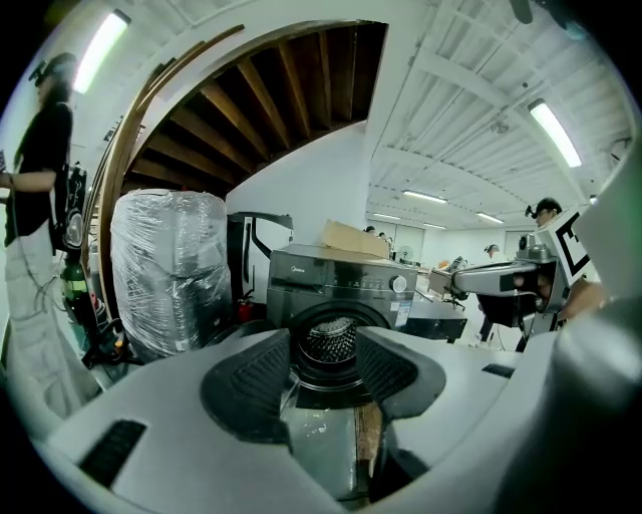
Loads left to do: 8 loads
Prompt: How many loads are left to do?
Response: There are 8 loads left to do.

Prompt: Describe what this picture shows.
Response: A wide fisheye view from a gripper shows a front-loading washing machine with its drum visible, beside a plastic-wrapped object under a wooden staircase, with people in a bright white room around it.

Prompt: Determine the distance from the drum near (x=330, y=342) to pixel (x=387, y=248). Use a full sentence.
Response: The distance separating the drum near (x=330, y=342) and pixel (x=387, y=248) is roughly 85 cm.

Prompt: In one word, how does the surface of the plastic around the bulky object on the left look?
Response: Wrinkled

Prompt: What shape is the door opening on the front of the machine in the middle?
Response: The opening is round.

